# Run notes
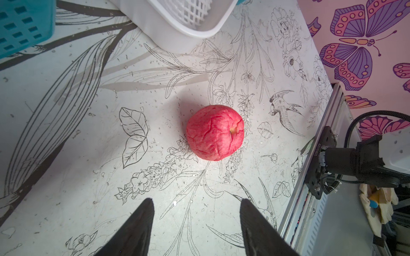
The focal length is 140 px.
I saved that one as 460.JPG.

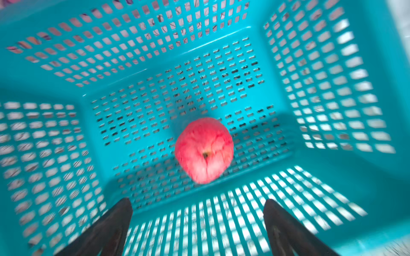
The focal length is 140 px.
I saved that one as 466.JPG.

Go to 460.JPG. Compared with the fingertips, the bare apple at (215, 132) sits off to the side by 18 mm right.
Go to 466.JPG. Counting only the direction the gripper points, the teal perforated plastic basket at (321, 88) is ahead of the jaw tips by 90 mm.
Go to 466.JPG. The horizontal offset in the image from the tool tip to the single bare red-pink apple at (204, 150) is 6 mm right.
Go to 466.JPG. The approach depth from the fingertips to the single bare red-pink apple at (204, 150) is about 55 mm.
